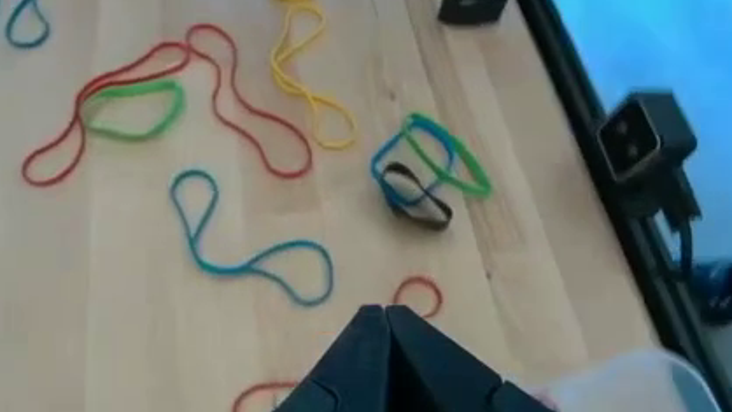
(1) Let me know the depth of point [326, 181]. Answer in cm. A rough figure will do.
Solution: 37 centimeters
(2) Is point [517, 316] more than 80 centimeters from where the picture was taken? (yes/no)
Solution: no
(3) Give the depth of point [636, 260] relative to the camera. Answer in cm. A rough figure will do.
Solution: 38 centimeters
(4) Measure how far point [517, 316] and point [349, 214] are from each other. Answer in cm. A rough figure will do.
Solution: 12 centimeters
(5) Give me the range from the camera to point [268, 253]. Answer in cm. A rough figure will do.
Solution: 34 centimeters
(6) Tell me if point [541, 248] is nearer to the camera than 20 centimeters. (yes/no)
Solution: no
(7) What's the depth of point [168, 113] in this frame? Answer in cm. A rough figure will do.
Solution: 37 centimeters
